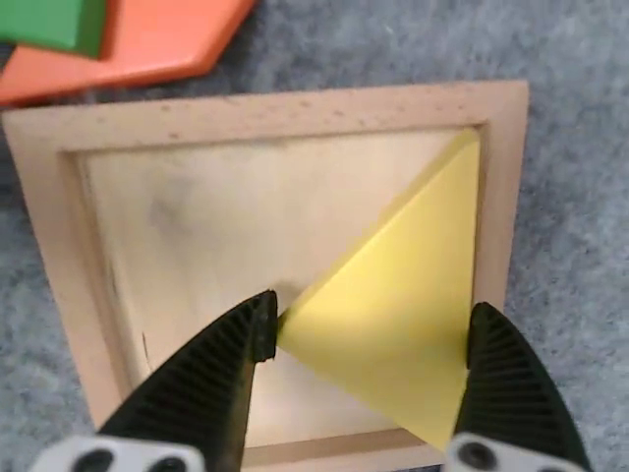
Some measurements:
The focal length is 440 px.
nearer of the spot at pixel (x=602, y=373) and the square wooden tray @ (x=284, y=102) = square wooden tray @ (x=284, y=102)
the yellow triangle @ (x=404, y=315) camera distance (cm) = 11.7
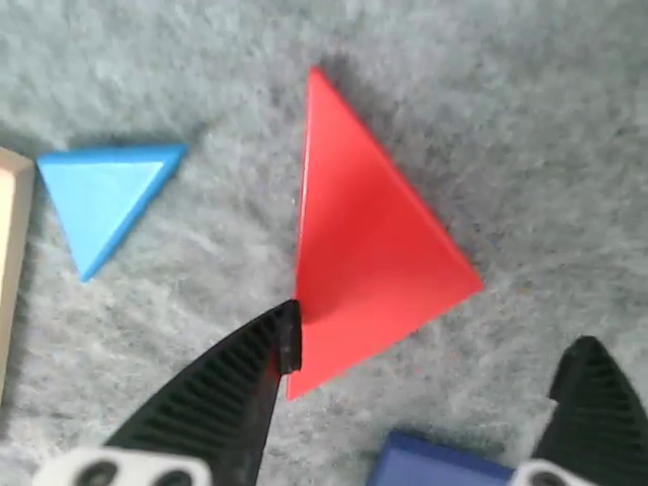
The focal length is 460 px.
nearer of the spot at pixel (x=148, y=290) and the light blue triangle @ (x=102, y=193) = light blue triangle @ (x=102, y=193)
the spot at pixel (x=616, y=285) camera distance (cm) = 12.7
